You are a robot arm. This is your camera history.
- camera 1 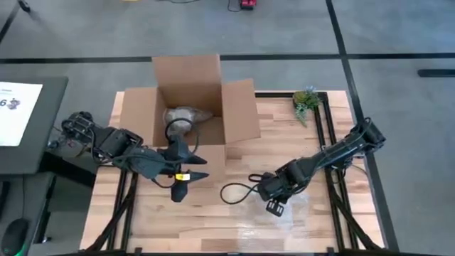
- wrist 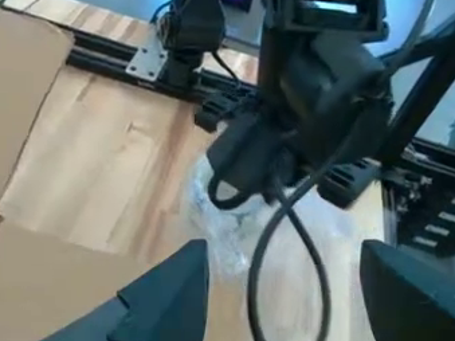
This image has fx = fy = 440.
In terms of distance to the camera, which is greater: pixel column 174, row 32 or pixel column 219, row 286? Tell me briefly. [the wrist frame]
Pixel column 174, row 32, by depth.
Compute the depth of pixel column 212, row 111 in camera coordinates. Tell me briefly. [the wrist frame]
427 millimeters.
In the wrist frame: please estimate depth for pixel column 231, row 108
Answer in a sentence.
It's roughly 420 millimeters from the lens.
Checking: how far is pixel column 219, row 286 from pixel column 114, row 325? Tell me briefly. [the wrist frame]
Somewhere around 468 millimeters.
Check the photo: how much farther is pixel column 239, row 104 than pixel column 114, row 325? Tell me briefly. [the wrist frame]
Close to 322 millimeters.
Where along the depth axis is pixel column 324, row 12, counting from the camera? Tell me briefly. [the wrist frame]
Close to 291 millimeters.
